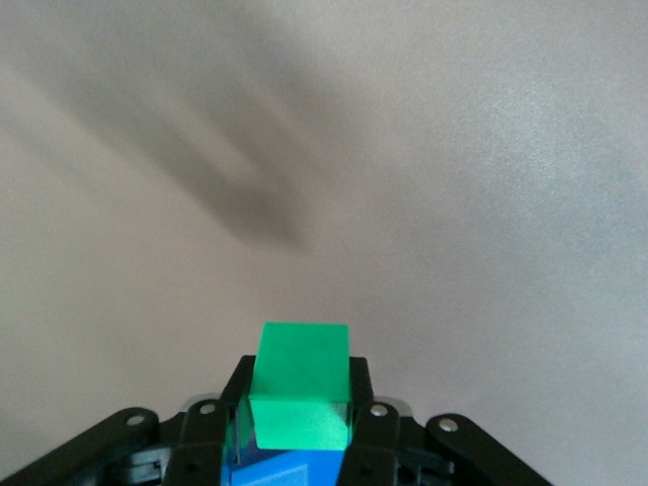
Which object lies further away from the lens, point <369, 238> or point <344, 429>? point <369, 238>
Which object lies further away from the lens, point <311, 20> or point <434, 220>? point <434, 220>
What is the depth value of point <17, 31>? 7.2 inches
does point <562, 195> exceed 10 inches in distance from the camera no
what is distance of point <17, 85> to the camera 7.8 inches
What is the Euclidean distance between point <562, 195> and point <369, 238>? 3.8 inches
